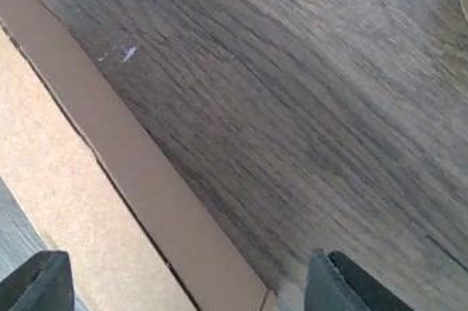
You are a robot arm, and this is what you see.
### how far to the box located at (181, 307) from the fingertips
About 49 millimeters

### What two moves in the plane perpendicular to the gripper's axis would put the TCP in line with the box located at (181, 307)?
2 millimeters left, then 39 millimeters down

